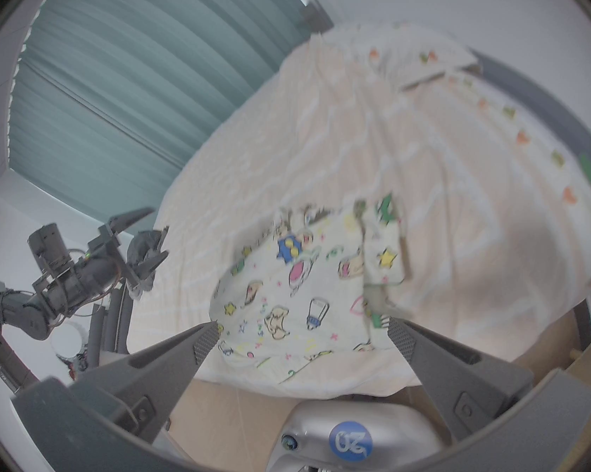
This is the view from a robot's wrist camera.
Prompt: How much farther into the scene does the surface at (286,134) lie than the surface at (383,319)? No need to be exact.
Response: approximately 28 centimeters

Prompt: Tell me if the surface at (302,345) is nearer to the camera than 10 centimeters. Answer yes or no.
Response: no

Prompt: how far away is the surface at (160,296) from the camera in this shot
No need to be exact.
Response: approximately 63 centimeters

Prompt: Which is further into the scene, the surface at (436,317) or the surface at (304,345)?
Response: the surface at (304,345)

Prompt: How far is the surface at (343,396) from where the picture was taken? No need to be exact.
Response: approximately 19 centimeters

